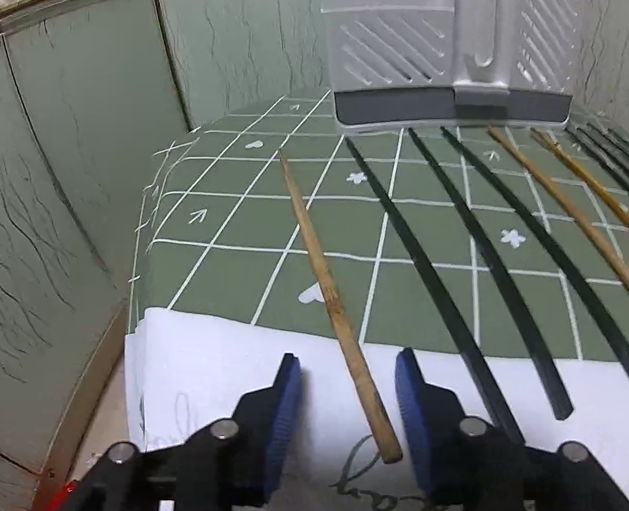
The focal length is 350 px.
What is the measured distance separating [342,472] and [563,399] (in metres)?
0.09

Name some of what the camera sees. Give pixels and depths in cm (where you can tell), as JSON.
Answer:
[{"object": "white printed cloth", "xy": [628, 446]}, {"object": "green checked tablecloth", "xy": [243, 220], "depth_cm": 21.1}, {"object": "grey slotted utensil holder", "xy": [449, 25], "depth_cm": 21.4}]

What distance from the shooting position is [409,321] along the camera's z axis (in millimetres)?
141

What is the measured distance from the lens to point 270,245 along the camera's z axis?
190 millimetres

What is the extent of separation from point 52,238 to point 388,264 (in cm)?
62.6

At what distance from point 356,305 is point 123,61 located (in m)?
0.79

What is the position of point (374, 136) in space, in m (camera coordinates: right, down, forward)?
(0.048, -0.100, 0.275)

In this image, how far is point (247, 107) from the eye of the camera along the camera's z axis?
373mm

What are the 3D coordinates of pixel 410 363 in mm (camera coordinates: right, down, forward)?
(31, 34, 104)

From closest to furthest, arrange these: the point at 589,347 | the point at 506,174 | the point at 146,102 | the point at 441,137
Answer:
1. the point at 589,347
2. the point at 506,174
3. the point at 441,137
4. the point at 146,102

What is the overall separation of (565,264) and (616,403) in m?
0.08

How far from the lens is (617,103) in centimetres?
50.9

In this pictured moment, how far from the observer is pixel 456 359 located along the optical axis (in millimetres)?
124

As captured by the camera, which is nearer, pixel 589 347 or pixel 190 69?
pixel 589 347

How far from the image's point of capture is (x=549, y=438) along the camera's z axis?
91 millimetres

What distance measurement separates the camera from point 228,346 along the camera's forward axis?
0.14m

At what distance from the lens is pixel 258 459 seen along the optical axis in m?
0.07

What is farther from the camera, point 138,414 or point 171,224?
point 171,224
